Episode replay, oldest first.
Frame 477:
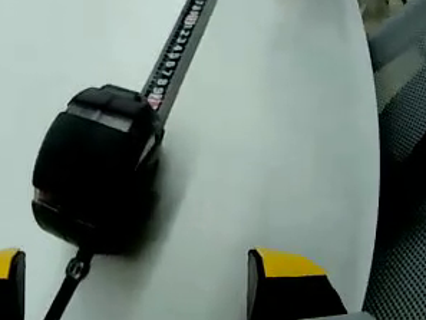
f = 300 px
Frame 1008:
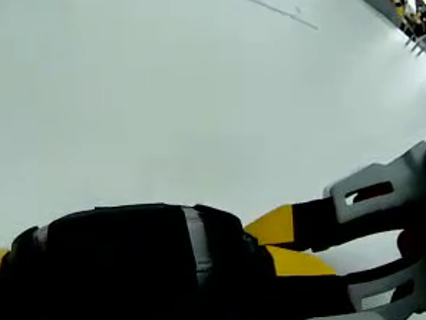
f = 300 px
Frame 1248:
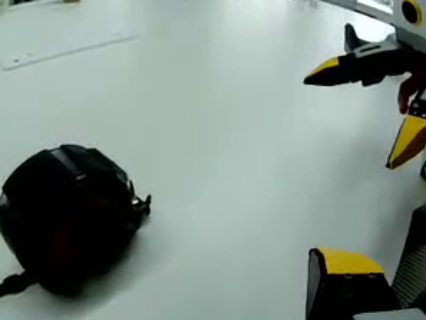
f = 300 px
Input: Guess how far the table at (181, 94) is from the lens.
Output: ~41.8 cm
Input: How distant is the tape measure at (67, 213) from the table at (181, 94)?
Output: ~30.3 cm
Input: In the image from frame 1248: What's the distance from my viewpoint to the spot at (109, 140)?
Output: ~31.5 cm
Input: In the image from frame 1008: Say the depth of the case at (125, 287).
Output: ~6.7 cm
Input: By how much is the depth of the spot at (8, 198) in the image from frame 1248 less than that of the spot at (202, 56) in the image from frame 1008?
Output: 13.7 cm
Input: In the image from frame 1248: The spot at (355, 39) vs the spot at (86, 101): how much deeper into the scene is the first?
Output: ~22.8 cm
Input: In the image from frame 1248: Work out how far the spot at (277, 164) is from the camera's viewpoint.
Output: ~32.9 cm
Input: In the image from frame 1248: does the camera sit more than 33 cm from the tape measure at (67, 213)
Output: No
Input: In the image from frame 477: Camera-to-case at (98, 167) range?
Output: ~11.9 cm
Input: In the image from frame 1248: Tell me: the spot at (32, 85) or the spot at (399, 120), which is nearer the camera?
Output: The spot at (32, 85)
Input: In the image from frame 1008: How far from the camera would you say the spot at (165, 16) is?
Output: ~28.7 cm
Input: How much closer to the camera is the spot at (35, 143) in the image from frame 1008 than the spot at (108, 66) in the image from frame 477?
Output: 8.3 cm
